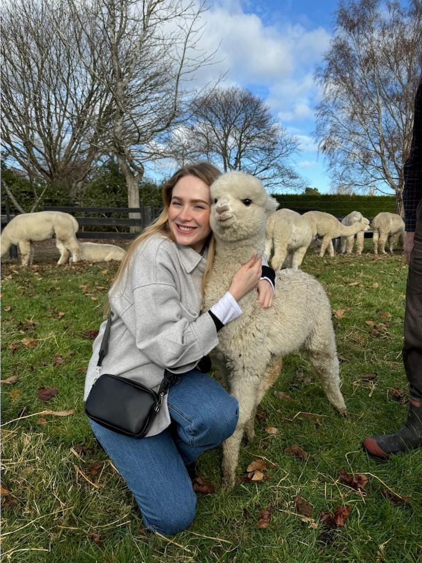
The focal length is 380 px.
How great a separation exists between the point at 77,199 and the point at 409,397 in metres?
16.1

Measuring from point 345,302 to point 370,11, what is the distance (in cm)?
2003

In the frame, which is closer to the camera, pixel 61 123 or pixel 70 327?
pixel 70 327

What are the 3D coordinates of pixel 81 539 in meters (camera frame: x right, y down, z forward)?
(-0.63, 1.26, 1.85)

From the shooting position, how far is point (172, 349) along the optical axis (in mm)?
1771

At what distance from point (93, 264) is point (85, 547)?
8.59 metres

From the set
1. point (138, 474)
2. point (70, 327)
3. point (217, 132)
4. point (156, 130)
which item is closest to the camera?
point (138, 474)

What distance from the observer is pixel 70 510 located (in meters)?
1.99

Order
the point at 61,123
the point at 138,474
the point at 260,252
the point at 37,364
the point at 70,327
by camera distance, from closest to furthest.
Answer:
the point at 138,474 → the point at 260,252 → the point at 37,364 → the point at 70,327 → the point at 61,123

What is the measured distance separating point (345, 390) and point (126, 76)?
14.4 m

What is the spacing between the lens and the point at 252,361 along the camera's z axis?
7.25ft

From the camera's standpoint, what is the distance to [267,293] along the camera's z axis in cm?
230

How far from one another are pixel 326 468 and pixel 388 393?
3.79ft

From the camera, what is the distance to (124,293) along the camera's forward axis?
2.01 meters

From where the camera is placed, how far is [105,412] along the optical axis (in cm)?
177

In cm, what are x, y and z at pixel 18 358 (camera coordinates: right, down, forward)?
(-180, 72, 356)

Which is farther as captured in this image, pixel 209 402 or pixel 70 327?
pixel 70 327

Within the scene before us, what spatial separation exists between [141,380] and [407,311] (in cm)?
166

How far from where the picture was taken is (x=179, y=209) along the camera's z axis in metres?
2.07

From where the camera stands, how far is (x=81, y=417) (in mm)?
2707

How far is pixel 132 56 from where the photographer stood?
14102 millimetres

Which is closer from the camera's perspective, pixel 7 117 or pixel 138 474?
pixel 138 474

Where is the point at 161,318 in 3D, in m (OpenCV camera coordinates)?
(-0.24, 0.17, 1.82)
